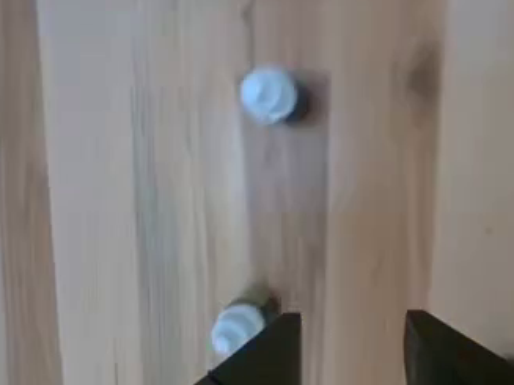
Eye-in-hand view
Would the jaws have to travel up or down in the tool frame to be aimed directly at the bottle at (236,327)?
Move down.
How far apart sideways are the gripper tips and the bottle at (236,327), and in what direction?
About 1.5 inches left, I think.
